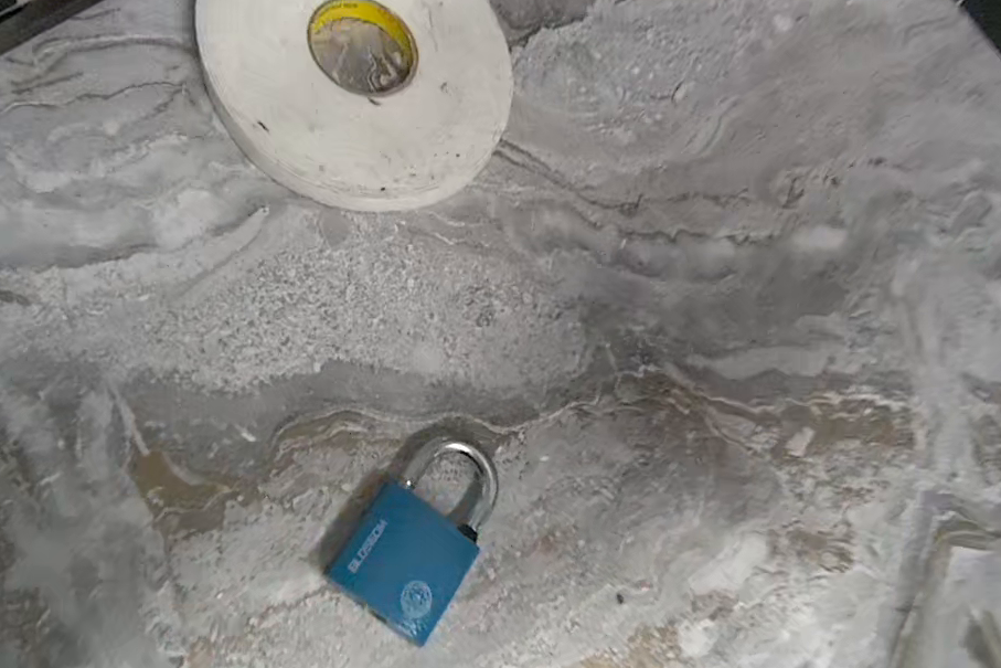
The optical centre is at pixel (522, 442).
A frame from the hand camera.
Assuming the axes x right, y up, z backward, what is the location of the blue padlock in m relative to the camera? -0.032, -0.045, -0.229
